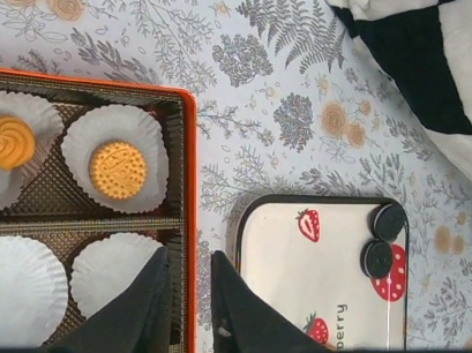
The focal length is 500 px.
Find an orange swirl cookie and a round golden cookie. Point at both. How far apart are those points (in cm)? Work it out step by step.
Orange swirl cookie: at (6, 140), depth ≈ 35.3 cm
Round golden cookie: at (118, 167), depth ≈ 40.9 cm
Offset across the image ≈ 7.3 cm
Depth offset = 40.9 - 35.3 = 5.6 cm
Distance = √(offset across the image² + depth offset²) = √(7.3² + 5.6²) = 9.2 cm
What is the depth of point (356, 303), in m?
0.587
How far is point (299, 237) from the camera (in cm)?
53.8
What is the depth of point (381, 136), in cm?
61.4
